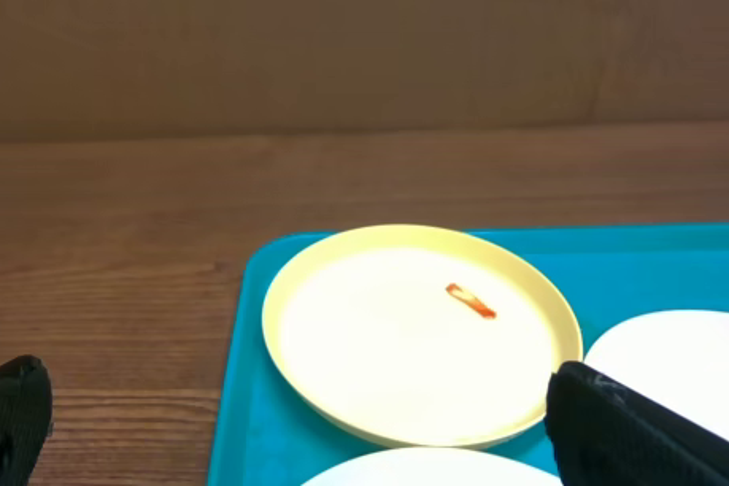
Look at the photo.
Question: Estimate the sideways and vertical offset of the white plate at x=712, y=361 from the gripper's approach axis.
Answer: You'd move 9.3 inches right and 5.4 inches down.

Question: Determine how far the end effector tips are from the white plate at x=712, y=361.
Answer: It's 12.3 inches.

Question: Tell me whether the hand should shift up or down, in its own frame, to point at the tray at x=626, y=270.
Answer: You'd move down.

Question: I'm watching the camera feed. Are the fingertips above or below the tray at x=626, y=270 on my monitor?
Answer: The fingertips appear below the tray at x=626, y=270 in the camera image.

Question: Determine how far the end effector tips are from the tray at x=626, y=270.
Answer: It's 14.3 inches.

